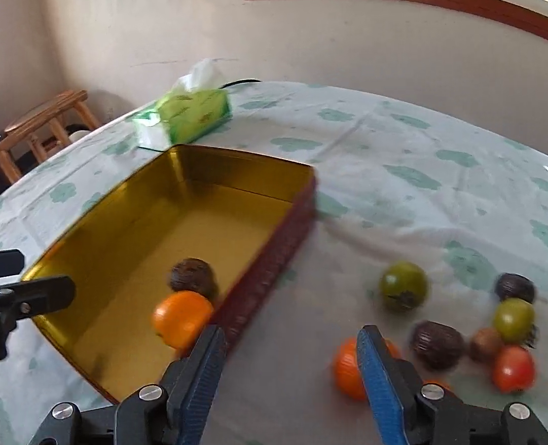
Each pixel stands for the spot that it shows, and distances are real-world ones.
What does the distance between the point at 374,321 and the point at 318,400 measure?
70 mm

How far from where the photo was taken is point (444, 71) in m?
0.705

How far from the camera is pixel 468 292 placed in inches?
8.29

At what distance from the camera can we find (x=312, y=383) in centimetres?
17.4

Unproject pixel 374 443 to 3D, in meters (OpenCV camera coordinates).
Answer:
(0.057, 0.126, 0.139)

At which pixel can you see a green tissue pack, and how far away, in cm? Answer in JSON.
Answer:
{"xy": [183, 113], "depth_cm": 41.7}

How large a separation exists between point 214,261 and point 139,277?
2.71 inches

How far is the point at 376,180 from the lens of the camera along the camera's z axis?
0.331 metres

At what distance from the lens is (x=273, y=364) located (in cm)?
18.7

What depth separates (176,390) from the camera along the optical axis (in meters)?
0.073

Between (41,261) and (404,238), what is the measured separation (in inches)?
12.65

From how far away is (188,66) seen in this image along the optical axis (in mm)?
1242

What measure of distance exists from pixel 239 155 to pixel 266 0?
0.904m

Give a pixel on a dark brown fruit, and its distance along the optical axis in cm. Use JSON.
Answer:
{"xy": [192, 276], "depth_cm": 22.2}

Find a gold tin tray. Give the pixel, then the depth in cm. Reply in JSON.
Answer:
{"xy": [236, 184], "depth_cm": 32.9}

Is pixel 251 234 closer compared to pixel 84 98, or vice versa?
pixel 251 234

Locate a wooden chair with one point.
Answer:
(38,131)

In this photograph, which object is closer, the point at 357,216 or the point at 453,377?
the point at 453,377

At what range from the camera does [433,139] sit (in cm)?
41.0

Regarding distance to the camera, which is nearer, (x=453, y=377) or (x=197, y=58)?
(x=453, y=377)

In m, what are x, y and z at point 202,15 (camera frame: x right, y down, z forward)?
(-0.295, -0.842, 1.037)

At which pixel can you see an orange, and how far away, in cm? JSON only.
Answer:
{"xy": [180, 317], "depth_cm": 18.5}
